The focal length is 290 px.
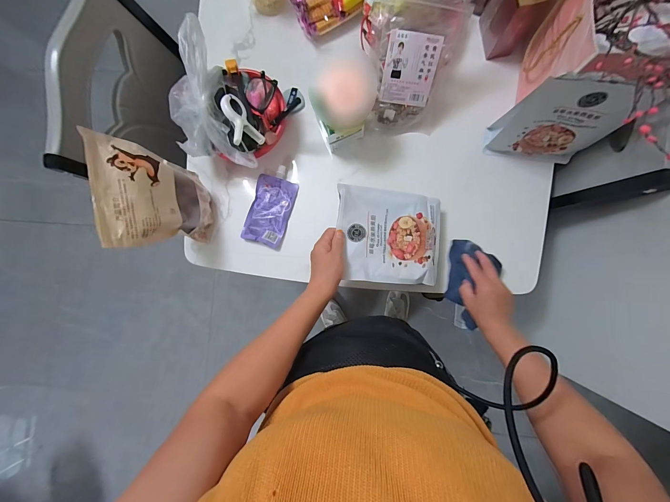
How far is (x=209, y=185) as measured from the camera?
0.640 metres

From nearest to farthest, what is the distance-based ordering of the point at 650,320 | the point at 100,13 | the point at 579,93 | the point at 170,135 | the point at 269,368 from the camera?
the point at 269,368
the point at 579,93
the point at 650,320
the point at 100,13
the point at 170,135

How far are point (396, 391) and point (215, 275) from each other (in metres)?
1.230

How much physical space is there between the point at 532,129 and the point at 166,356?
165.3 cm

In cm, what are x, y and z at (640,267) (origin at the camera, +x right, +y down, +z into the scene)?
(52.4, 2.8, 48.9)

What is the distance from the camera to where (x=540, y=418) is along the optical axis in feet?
1.191

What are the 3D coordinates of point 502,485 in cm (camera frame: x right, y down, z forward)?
(11.8, 16.4, 20.0)

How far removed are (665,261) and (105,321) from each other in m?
1.938

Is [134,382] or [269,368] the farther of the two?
[134,382]

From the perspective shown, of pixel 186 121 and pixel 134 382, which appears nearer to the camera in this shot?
pixel 186 121

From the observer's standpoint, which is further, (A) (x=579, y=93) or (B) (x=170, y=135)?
(B) (x=170, y=135)

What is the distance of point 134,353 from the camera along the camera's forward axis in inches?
54.83

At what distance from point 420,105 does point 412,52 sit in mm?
91

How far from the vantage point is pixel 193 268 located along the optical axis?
1.381 metres

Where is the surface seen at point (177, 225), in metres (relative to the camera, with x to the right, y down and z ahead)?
(-0.283, -0.047, 0.512)

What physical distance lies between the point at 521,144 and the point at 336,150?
1.173 feet

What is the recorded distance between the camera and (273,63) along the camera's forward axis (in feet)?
2.207

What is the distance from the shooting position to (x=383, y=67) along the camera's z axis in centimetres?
51.6

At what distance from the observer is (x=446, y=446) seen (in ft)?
0.753

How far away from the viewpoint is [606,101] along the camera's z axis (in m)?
0.418

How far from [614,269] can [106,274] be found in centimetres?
184.7

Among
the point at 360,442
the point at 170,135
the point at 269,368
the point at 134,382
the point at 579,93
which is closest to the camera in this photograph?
the point at 360,442

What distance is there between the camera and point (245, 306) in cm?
140.2
